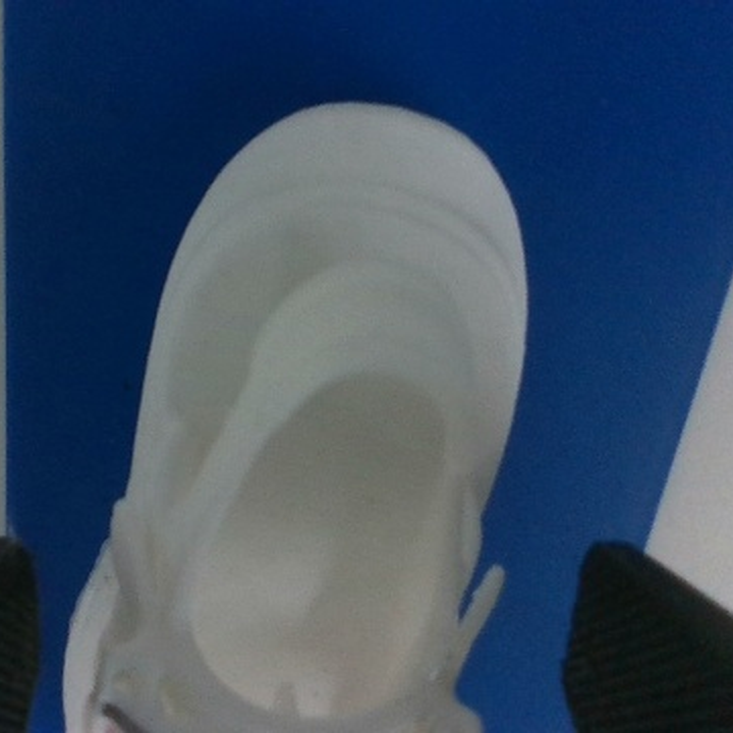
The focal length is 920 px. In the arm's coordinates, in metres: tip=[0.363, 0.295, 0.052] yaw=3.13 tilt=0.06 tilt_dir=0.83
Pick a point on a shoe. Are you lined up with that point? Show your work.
Shoe: pixel (312, 410)
Where the gripper would land: (293, 537)
Error right in the picture ≈ 0.003 m
Error up in the picture ≈ 0.019 m
Picture right, in the arm's axes = (cos(yaw), sin(yaw)) = (cos(3.13), sin(3.13)) = (-1.000, 0.012)
Picture up, in the arm's axes = (-sin(yaw), cos(yaw)) = (-0.012, -1.000)
Move = error right × picture right + error up × picture up = 0.003 × (-1.000, 0.012) + 0.019 × (-0.012, -1.000) = (-0.003, -0.019) m
Goal = tip + move = (0.363, 0.295) + (-0.003, -0.019) = (0.360, 0.276) m
Length of the move = √((-0.003)² + (-0.019)²) = 0.019 m
Lined up (within 0.02 m)? 0.019 < 0.02, so yes
